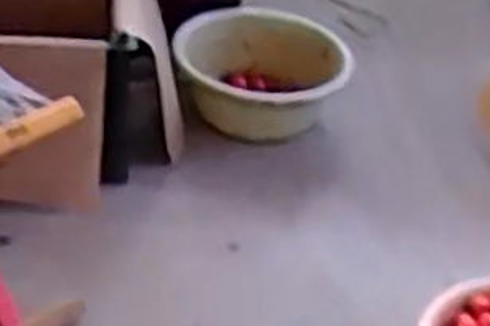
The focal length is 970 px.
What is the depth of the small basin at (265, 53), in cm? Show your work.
Endpoints: (175, 64), (354, 64)
Physical size ≈ 26.9 cm
Size in pixels = 354 - 175 = 179 px
Distance = focal length · physical size / size in pixels = 970 · 26.9 / 179 = 145.8 cm
